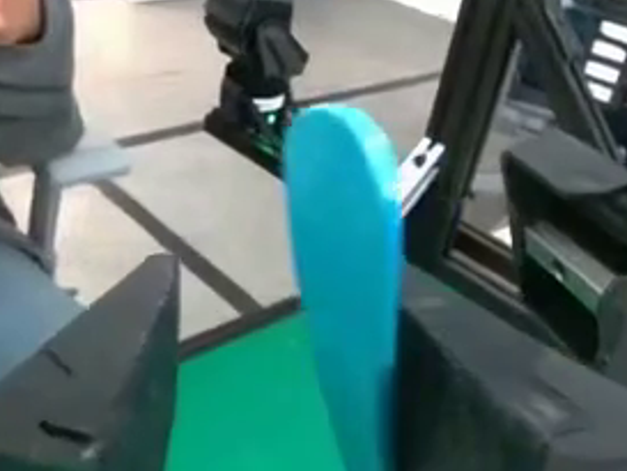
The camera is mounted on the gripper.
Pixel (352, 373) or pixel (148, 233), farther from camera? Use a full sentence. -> Of the two, pixel (352, 373) and pixel (148, 233), the farther is pixel (148, 233).
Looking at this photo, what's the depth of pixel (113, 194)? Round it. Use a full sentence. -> From the viewpoint of this photo, pixel (113, 194) is 2.7 metres away.
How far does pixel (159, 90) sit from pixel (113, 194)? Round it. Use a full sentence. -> From pixel (113, 194) to pixel (159, 90) it is 1.1 metres.
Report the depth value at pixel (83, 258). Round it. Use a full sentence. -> Pixel (83, 258) is at a depth of 2.3 metres.
